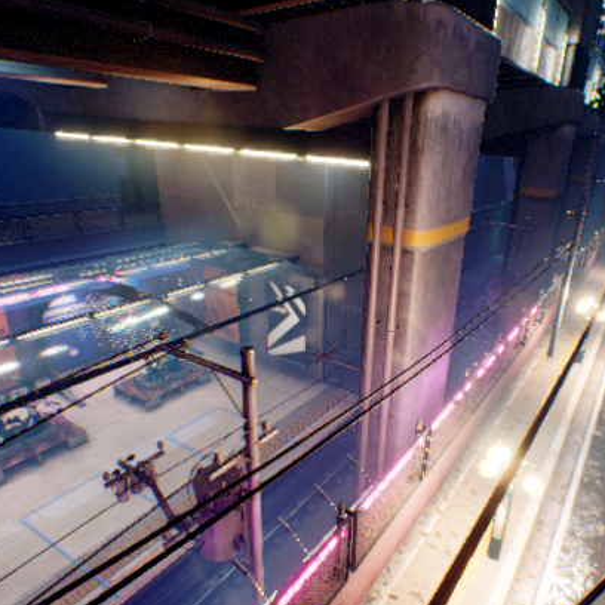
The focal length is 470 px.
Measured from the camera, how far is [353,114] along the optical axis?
10585mm

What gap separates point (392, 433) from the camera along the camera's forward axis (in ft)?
39.9

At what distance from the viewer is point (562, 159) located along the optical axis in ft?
67.8

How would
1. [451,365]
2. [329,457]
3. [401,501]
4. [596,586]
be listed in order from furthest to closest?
[451,365]
[329,457]
[401,501]
[596,586]

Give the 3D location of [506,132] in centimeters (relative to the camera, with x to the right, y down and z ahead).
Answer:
(919, -757, 2055)

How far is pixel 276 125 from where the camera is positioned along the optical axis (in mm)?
11140

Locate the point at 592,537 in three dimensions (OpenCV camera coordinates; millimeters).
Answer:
(5802, 4710, 8506)

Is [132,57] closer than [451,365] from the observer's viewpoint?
Yes

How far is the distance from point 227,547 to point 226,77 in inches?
370

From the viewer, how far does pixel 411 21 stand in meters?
8.66

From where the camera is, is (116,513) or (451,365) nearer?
(116,513)

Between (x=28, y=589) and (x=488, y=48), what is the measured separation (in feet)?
63.3

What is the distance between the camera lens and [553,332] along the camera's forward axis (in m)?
15.1

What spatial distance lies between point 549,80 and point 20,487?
26.1m

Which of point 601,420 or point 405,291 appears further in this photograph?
point 601,420

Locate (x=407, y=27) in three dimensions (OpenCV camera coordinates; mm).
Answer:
(1958, -4980, 8734)

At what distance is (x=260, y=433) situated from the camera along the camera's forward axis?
22120 mm

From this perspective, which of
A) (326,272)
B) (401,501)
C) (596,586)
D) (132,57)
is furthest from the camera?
(326,272)

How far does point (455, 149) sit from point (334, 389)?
17523 millimetres

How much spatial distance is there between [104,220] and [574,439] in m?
34.5

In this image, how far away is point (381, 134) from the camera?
988cm

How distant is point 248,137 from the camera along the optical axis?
13.7 metres

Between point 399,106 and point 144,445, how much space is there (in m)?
17.9
